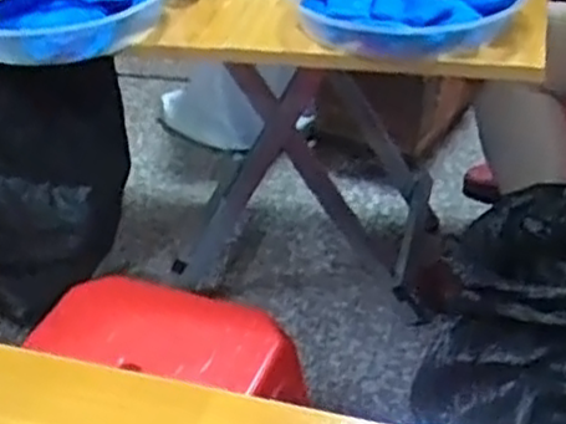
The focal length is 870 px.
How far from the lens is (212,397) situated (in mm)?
473

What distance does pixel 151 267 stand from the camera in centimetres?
136.3

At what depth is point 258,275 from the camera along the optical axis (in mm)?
1306

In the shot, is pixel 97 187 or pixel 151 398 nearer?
pixel 151 398

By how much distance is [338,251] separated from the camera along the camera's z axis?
136.7cm

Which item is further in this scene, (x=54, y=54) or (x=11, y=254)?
(x=11, y=254)

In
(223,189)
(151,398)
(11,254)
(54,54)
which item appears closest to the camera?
(151,398)

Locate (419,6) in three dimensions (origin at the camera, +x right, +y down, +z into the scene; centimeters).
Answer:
(12.7, -19.0, 81.6)

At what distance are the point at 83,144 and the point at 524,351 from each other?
739 mm

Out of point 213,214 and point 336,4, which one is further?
point 213,214

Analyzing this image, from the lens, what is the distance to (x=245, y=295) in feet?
4.306

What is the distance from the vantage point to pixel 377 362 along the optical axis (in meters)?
1.181

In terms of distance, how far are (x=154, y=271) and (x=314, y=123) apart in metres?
0.388

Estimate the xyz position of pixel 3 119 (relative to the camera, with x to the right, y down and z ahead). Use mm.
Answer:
(-407, -133, 1285)

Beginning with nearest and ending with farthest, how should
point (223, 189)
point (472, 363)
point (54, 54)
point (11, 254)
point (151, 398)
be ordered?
point (151, 398)
point (54, 54)
point (472, 363)
point (11, 254)
point (223, 189)

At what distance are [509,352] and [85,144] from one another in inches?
28.61

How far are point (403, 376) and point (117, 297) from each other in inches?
17.56

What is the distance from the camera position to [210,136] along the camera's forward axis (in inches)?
63.96

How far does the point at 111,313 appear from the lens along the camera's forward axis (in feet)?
2.943

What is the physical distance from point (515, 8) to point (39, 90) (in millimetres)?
711

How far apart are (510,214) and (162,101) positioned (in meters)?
0.879

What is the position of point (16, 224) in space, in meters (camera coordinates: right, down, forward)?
(-0.388, 0.019, 1.282)

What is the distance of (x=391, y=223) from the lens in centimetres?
140.8
